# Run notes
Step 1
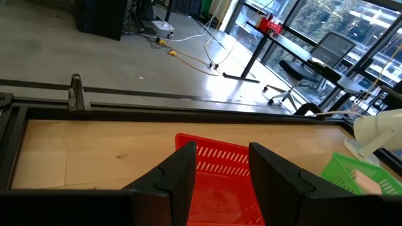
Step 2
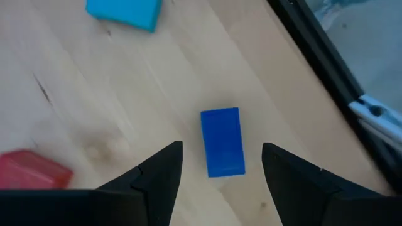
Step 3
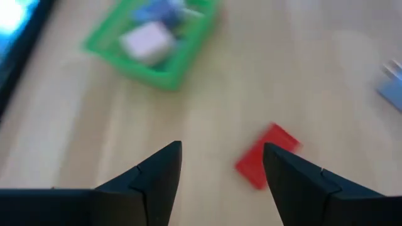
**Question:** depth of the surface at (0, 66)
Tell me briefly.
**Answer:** Roughly 1ft from the viewpoint.

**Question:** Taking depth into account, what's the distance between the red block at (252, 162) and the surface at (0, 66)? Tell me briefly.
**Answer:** Roughly 1ft in a straight line.

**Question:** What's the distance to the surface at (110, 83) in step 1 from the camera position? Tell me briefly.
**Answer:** The surface at (110, 83) in step 1 sits about 6ft away.

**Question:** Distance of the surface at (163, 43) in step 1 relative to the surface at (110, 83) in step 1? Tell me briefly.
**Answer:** Somewhere around 5ft.

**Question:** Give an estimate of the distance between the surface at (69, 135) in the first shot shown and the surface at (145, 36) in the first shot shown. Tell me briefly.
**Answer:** I get 10ft.

